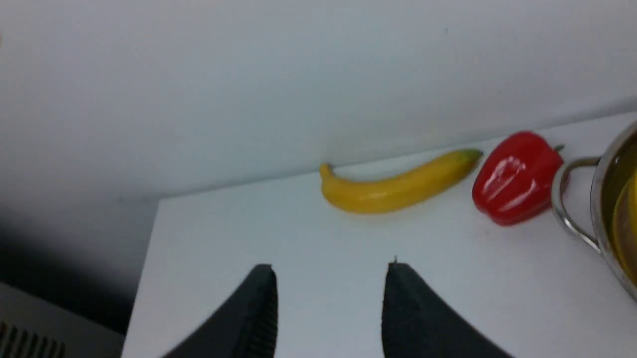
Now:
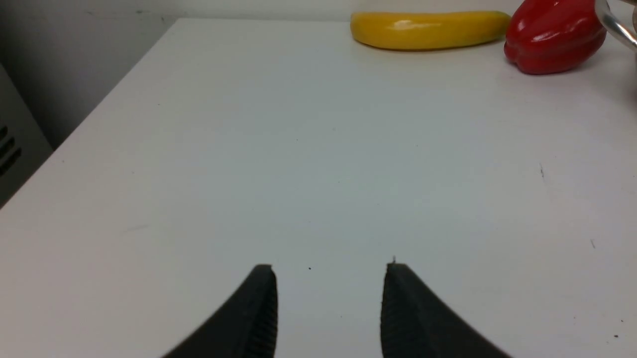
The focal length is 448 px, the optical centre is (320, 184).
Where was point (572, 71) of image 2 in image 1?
[542, 206]
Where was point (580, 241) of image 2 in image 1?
out of view
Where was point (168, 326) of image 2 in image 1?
out of view
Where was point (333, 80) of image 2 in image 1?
[325, 275]
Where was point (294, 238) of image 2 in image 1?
out of view
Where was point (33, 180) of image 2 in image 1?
out of view
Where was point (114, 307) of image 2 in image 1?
out of view
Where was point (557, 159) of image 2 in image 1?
out of view
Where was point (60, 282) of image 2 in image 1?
out of view
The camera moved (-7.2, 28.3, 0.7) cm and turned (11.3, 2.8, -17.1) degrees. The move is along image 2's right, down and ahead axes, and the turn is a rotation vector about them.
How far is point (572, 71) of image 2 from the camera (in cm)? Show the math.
Match in image 1: (542, 206)
Lens distortion: small
Without the rotation = (542, 206) rotated by (-11.3, -2.8, 17.1) degrees = (495, 357)
Parallax in y = 357 - 71 = 286 px
Pixels from centre = 357 - 184 = 173 px
Depth = (focal length * move down - pixels from centre * move ahead) / parallax = (448 * 28.3 - 173 * 0.7) / 286 = (12678.4 - 121.1) / 286 = 12557.3 / 286 = 43.9 cm
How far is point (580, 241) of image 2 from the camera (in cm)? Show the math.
Match in image 1: out of view, so can't triangulate
Depth by eye ~ 28.8 cm
